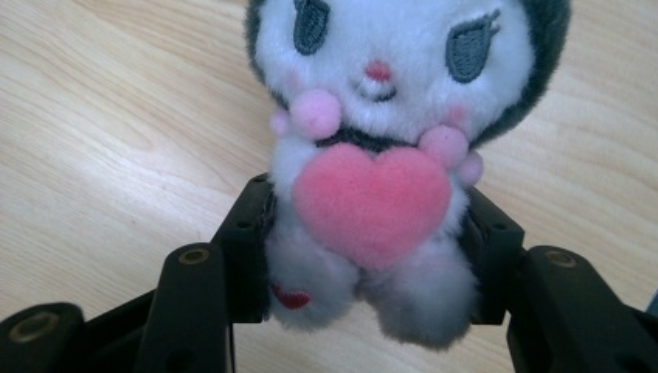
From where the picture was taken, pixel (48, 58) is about 17 cm away.
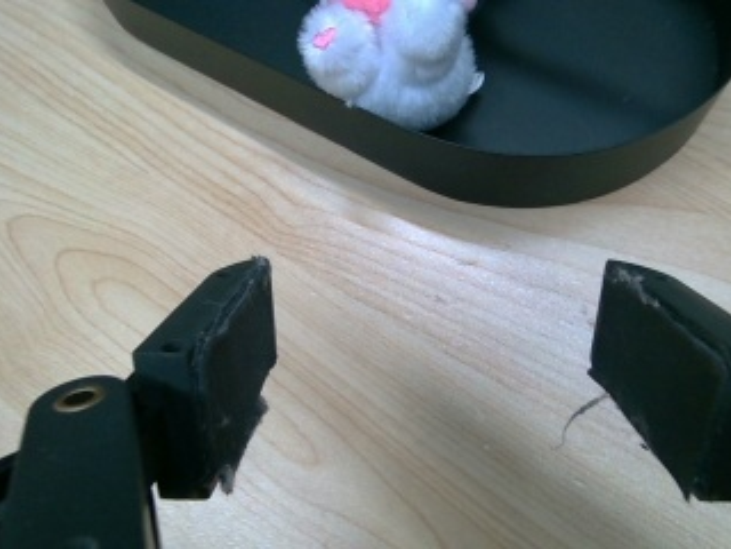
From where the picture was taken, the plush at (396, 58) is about 15 cm away.
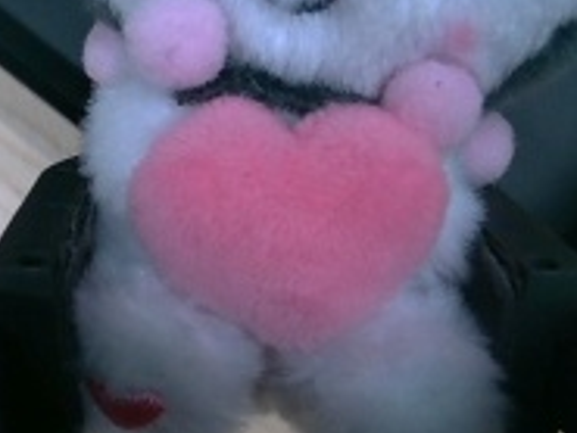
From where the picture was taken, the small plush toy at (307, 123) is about 6 cm away.
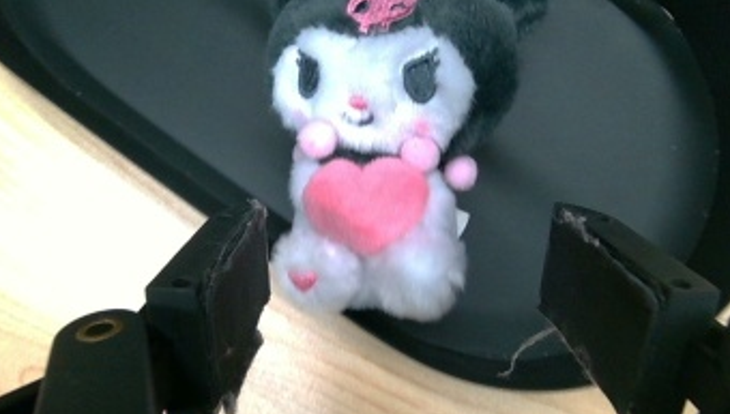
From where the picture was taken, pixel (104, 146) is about 17 cm away.
